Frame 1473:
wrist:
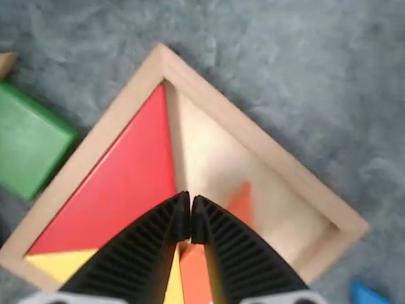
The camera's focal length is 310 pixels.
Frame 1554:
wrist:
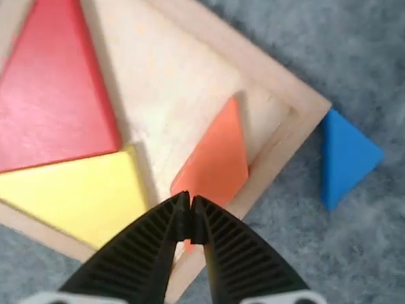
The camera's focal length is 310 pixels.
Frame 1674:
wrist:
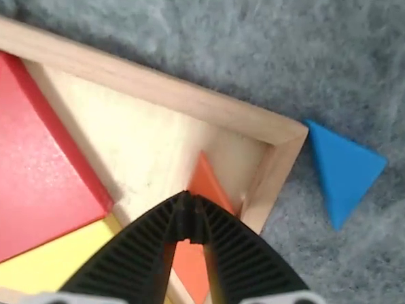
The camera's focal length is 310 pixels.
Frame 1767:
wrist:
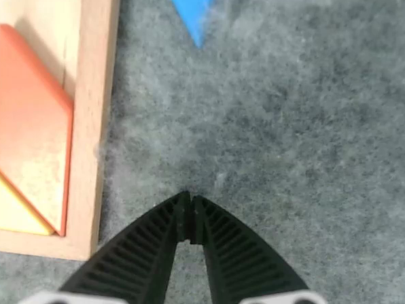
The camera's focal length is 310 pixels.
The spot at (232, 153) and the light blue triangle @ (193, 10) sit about 2 inches from each other.
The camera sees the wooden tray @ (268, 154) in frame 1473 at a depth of 5 inches.
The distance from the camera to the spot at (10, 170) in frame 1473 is 5 inches.
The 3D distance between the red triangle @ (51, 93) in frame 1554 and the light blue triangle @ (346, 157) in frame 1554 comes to 5 inches.
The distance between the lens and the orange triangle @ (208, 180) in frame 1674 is 5 inches.
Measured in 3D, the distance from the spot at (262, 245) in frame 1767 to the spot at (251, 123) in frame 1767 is 2 inches.
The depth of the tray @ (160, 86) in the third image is 4 inches.
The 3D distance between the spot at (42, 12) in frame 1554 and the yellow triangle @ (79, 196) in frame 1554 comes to 3 inches.
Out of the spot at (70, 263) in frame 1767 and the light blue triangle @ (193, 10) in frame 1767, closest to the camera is the light blue triangle @ (193, 10) in frame 1767.
